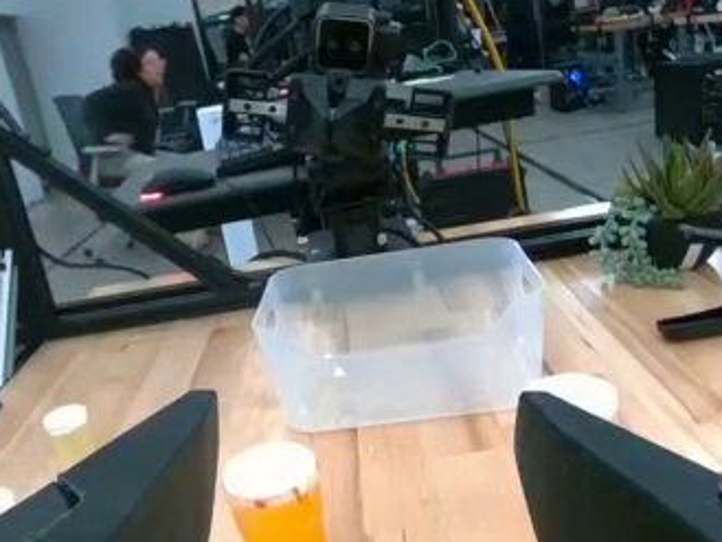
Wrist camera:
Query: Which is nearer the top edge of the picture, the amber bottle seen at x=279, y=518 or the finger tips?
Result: The finger tips are nearer the top of the picture than the amber bottle seen at x=279, y=518.
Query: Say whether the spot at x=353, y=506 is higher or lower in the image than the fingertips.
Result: The spot at x=353, y=506 is lower in the image.
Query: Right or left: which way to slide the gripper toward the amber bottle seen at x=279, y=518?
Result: Looks like left.
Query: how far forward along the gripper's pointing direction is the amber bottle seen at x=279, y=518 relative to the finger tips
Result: About 17 cm, forward only.
